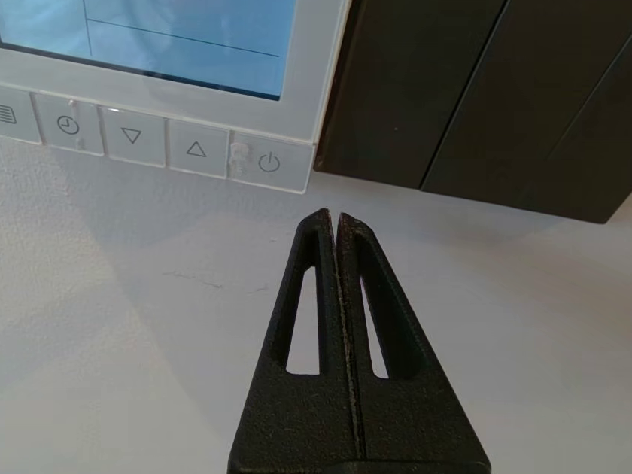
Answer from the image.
Measured point to point, the lit blue screen near (150,19) and the dark switch plate near (489,79) are 0.073 m apart.
Of the pair the control panel near (143,49) and point (62,307), the one farther out is point (62,307).
Seen from the camera, of the lit blue screen near (150,19) and point (456,341) the further one is point (456,341).
